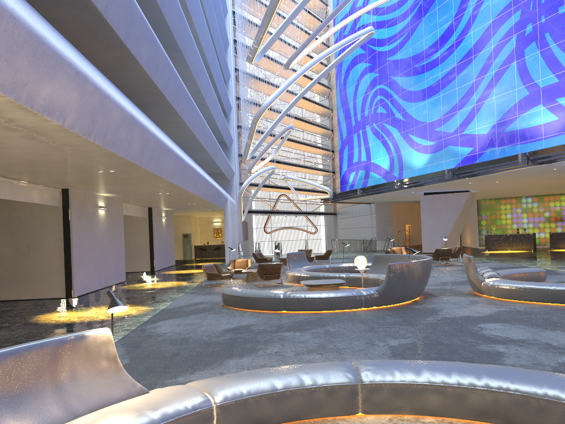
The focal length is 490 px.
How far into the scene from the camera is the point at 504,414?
409 centimetres

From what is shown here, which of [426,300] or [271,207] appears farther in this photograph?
[271,207]

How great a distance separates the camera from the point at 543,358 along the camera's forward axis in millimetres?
6287

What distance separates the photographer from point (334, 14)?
20888 millimetres

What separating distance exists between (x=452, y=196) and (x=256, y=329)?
1046 inches

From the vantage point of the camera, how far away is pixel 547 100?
70.3ft

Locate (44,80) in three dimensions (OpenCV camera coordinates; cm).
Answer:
(-304, -190, 627)

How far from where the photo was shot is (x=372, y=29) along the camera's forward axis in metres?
25.9

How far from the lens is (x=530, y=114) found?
22.3 m

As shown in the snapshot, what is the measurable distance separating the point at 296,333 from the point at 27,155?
6193mm

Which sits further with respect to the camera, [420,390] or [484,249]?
[484,249]

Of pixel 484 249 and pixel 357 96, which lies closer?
pixel 484 249

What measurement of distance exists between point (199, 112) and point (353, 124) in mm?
21439

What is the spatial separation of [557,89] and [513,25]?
4.32 m

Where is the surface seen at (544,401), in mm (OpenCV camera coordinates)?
(2084, 1376, 3893)

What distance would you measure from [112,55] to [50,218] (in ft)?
18.2

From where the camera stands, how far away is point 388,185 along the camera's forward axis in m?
31.3

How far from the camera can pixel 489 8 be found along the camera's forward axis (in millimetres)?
24470

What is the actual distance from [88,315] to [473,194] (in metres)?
27.7

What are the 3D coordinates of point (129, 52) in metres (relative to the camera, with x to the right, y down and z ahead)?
(-4.09, -4.69, 13.05)

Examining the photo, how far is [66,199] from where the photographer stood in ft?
50.2

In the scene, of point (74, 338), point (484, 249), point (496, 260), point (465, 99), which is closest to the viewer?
point (74, 338)

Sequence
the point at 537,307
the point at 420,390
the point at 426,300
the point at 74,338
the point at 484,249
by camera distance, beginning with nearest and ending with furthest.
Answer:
the point at 74,338 < the point at 420,390 < the point at 537,307 < the point at 426,300 < the point at 484,249
